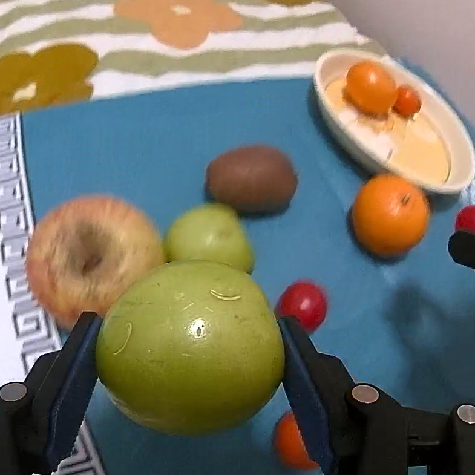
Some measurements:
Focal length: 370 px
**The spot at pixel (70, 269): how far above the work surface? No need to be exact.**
It's 6 cm up.

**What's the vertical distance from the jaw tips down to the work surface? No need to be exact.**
I'd estimate 9 cm.

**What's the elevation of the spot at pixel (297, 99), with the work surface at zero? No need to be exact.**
Its height is 0 cm.

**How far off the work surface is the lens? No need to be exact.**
The camera is at 21 cm.

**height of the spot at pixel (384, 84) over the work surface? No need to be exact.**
It's 5 cm up.

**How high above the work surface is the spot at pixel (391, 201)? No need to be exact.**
It's 5 cm up.

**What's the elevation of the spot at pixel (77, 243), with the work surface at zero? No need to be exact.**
Its height is 6 cm.

